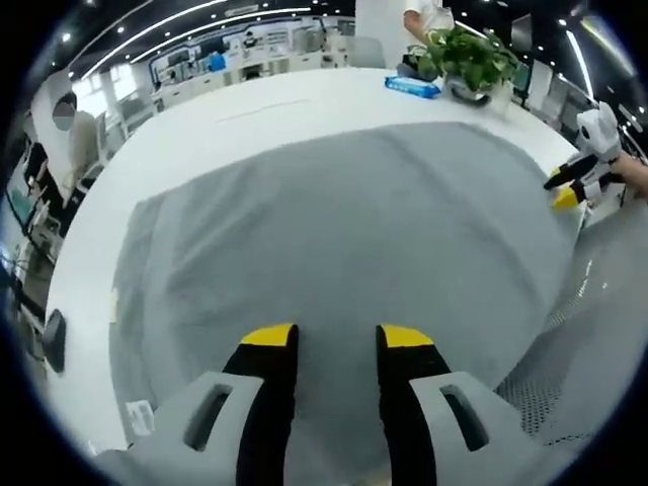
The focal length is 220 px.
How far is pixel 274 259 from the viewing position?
16.5 cm

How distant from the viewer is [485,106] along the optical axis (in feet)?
1.846

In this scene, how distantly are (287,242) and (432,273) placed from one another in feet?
0.396

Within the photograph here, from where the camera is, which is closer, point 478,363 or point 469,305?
point 478,363

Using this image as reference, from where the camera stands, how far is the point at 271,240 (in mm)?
177

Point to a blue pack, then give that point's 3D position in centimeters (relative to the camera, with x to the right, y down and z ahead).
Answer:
[410,88], at (23.7, -44.6, 50.4)

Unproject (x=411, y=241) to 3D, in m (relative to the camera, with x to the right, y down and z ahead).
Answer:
(0.067, 0.004, 0.173)

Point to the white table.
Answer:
(203, 132)

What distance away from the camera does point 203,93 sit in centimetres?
170.0

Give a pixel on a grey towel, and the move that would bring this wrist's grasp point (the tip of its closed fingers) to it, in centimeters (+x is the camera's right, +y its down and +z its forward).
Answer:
(345,223), offset (1.5, -6.2, 6.3)

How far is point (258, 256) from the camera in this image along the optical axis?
167mm

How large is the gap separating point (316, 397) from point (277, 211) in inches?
6.31

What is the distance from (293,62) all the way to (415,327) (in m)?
2.911

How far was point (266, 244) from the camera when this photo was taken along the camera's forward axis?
17.4 cm

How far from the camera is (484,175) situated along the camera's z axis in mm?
242

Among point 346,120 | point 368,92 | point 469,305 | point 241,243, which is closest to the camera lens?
point 469,305

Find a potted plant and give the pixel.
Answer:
[468, 59]

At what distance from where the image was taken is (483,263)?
0.511 feet

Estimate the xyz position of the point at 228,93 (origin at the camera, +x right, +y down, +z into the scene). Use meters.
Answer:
(-0.402, -0.554, 0.625)

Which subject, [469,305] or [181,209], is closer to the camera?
[469,305]
